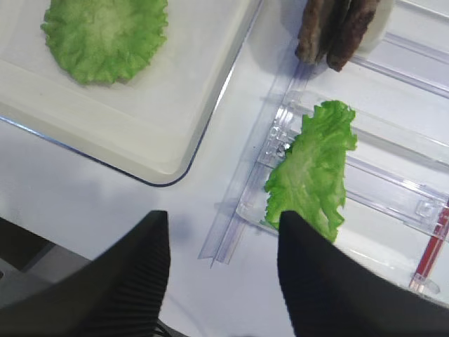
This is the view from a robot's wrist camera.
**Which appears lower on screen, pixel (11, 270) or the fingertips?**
pixel (11, 270)

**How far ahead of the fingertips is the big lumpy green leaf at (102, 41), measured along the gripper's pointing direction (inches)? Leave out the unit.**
9

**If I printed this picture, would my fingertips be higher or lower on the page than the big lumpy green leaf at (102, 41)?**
lower

